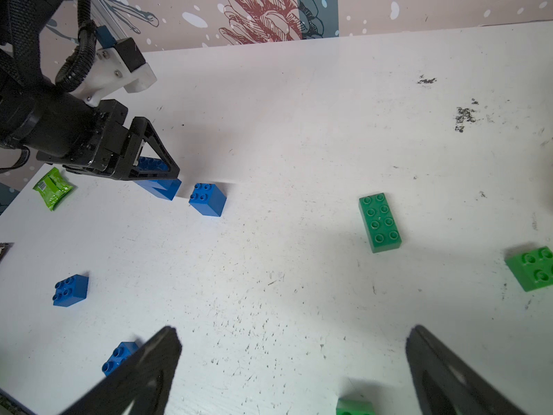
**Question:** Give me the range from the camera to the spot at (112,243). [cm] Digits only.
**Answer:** 39.9

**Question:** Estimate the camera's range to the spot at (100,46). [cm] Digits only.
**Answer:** 26.5

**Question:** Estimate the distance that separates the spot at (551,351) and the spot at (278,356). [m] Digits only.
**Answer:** 0.255

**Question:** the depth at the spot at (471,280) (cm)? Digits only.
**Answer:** 23.5

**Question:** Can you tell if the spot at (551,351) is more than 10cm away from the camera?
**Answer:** Yes

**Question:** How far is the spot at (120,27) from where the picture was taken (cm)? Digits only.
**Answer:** 69.8

